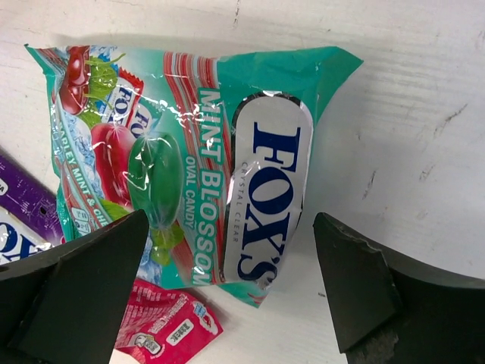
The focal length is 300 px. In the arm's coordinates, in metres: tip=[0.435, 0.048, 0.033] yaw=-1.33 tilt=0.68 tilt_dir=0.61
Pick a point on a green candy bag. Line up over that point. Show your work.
Green candy bag: at (189, 174)
Where the gripper would land: (230, 219)
Error right in the picture ≈ -0.016 m
Error up in the picture ≈ 0.024 m
Picture right, in the arm's axes = (cos(yaw), sin(yaw)) = (cos(-1.33), sin(-1.33)) = (0.238, -0.971)
Picture up, in the arm's axes = (-sin(yaw), cos(yaw)) = (0.971, 0.238)
Move = error right × picture right + error up × picture up = -0.016 × (0.238, -0.971) + 0.024 × (0.971, 0.238) = (0.019, 0.021) m
Goal = tip + move = (0.435, 0.048) + (0.019, 0.021) = (0.454, 0.069) m
Length of the move = √(0.019² + 0.021²) = 0.028 m
Lined up before moving (within 0.02 m)? 0.028 ≥ 0.02, so no
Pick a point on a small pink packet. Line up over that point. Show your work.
Small pink packet: at (163, 322)
Where the gripper would land: (230, 219)
Error right in the picture ≈ -0.057 m
Error up in the picture ≈ -0.090 m
Picture right, in the arm's axes = (cos(yaw), sin(yaw)) = (cos(-1.33), sin(-1.33)) = (0.238, -0.971)
Picture up, in the arm's axes = (-sin(yaw), cos(yaw)) = (0.971, 0.238)
Move = error right × picture right + error up × picture up = -0.057 × (0.238, -0.971) + (-0.090) × (0.971, 0.238) = (-0.101, 0.034) m
Goal = tip + move = (0.435, 0.048) + (-0.101, 0.034) = (0.334, 0.082) m
Length of the move = √((-0.101)² + 0.034²) = 0.107 m
Lined up before moving (within 0.02 m)? 0.107 ≥ 0.02, so no
